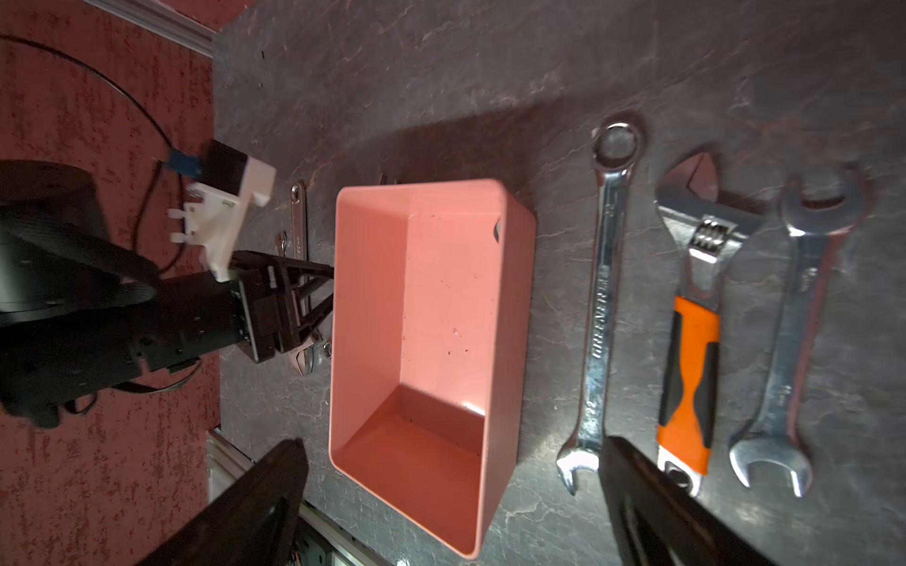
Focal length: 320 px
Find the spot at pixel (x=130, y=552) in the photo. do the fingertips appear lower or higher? Higher
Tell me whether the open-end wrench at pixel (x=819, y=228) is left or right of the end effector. Right
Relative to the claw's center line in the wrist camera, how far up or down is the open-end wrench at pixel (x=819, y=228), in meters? Up: 0.033m
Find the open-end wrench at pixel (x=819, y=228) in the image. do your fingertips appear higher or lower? Lower
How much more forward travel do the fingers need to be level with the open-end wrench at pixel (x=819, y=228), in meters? 0.105m
